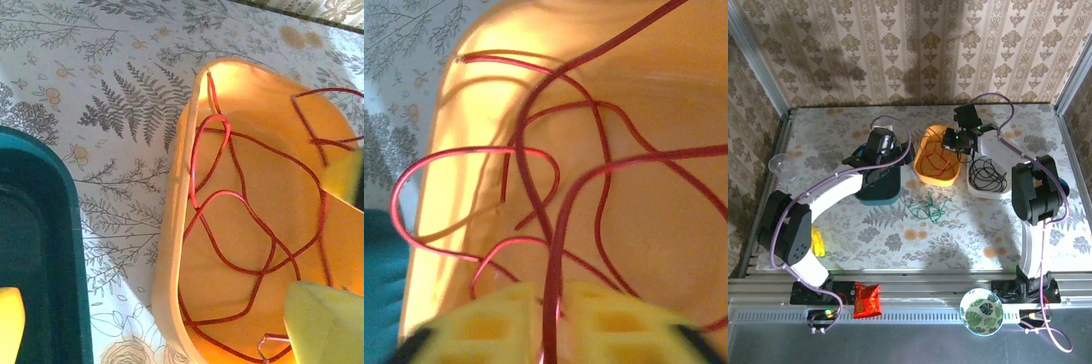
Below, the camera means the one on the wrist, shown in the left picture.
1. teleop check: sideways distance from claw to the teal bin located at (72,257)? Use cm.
That's 4 cm to the left.
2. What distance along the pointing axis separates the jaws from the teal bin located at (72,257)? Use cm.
7 cm ahead.
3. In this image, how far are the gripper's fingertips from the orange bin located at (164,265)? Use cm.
Distance is 12 cm.
